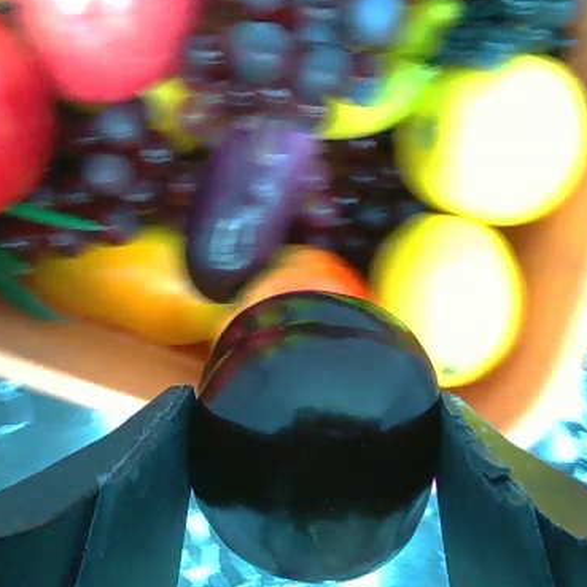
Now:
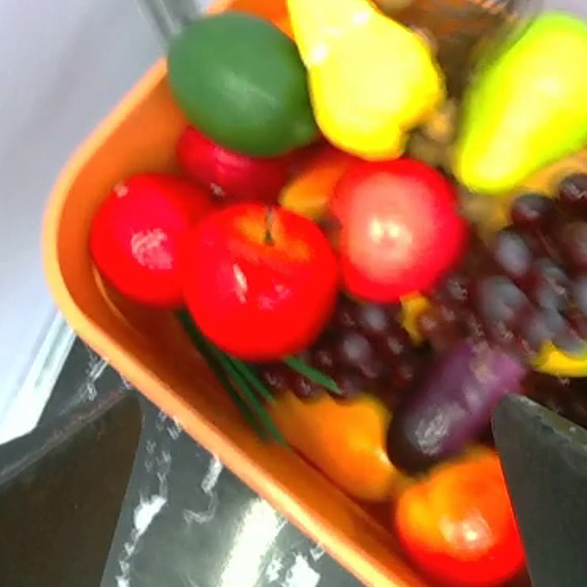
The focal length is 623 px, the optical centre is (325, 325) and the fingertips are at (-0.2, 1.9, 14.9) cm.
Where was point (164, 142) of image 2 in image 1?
out of view
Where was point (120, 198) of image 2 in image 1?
out of view
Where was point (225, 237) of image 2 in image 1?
out of view
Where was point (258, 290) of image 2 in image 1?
out of view
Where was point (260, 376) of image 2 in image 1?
out of view
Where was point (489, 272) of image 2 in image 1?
[236, 18]
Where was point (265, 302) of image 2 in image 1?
out of view
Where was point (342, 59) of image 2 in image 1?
out of view
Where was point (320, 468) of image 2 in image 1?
[126, 328]
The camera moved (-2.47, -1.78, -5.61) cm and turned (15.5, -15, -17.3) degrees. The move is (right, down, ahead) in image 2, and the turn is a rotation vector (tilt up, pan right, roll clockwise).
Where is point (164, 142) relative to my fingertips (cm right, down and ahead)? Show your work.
Same point in image 1: out of view, so can't triangulate
Depth by eye: about 35.5 cm
Right of the camera = (x - centre x) * depth / focal length = (164 - 325) * 35.5 / 623 = -9.2 cm
Down from the camera = (y - centre y) * depth / focal length = (142 - 325) * 35.5 / 623 = -10.4 cm
From the fingertips = (right, down, depth) - fingertips = (-9.2, -10.4, 35.5) - (-0.2, 1.9, 14.9) = (-9.0, -12.3, 20.6) cm
If I closed now, would that point be between the fingertips? no
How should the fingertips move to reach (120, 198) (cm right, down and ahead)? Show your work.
Same point in image 1: out of view, so can't triangulate
Depth by eye: about 33.3 cm
Right of the camera = (x - centre x) * depth / focal length = (120 - 325) * 33.3 / 623 = -11.0 cm
Down from the camera = (y - centre y) * depth / focal length = (198 - 325) * 33.3 / 623 = -6.8 cm
From the fingertips = (right, down, depth) - fingertips = (-11.0, -6.8, 33.3) - (-0.2, 1.9, 14.9) = (-10.8, -8.7, 18.4) cm
If I closed now, would that point be between the fingertips? no
